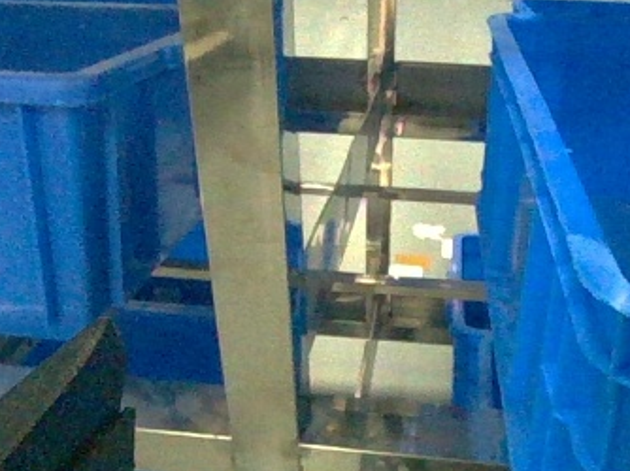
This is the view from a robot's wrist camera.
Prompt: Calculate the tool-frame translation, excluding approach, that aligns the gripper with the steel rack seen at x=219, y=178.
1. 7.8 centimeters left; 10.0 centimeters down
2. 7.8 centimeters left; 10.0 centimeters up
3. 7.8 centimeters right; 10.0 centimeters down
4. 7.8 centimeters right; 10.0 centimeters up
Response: 1. 7.8 centimeters left; 10.0 centimeters down

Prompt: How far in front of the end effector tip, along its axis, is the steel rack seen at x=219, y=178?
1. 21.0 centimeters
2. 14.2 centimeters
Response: 1. 21.0 centimeters

